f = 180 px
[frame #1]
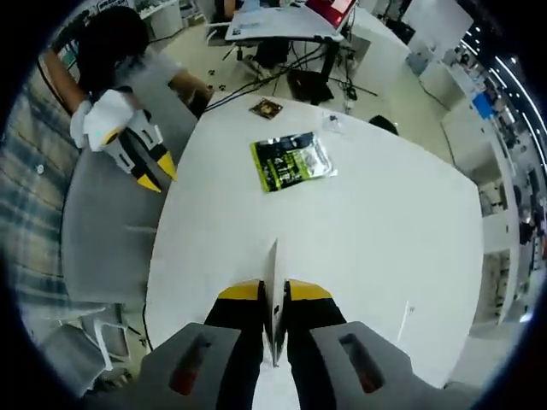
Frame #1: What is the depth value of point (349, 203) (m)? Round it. The depth is 0.34 m.
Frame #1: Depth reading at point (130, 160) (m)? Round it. The camera is 0.21 m from point (130, 160).
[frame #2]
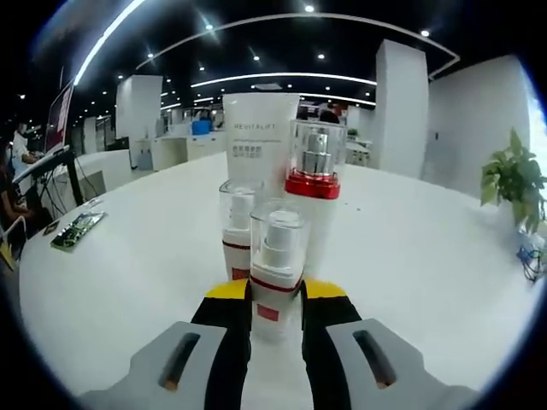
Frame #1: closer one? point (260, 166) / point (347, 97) Closer: point (260, 166)
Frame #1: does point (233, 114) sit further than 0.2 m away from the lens Yes.
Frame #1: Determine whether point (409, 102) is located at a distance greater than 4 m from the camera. No.
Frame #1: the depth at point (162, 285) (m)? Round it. Maybe 0.27 m.
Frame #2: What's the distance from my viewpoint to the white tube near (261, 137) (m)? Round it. About 0.12 m.
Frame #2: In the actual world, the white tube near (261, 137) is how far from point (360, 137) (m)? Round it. Best guess: 5.44 m.
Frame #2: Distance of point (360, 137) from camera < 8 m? Yes.
